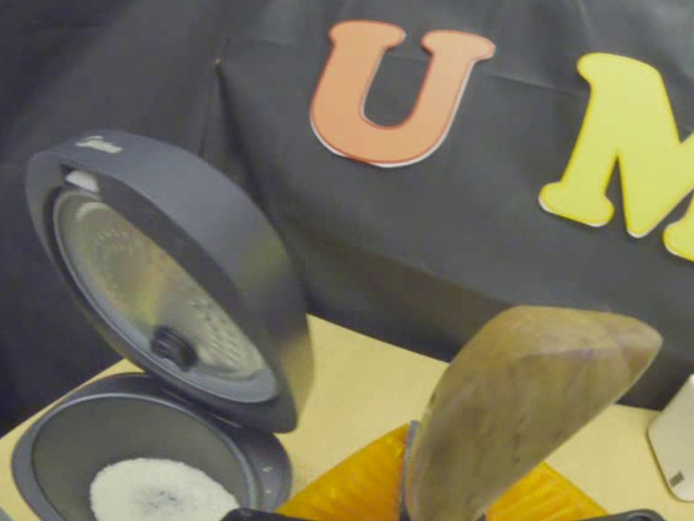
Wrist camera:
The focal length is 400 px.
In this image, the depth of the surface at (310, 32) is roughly 73.8 centimetres.
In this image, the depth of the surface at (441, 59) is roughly 62.0 centimetres.
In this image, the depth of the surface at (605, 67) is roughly 46.7 centimetres.
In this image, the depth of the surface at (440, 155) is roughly 65.3 centimetres.
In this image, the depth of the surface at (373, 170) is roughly 72.1 centimetres.
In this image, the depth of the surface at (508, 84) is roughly 56.9 centimetres.
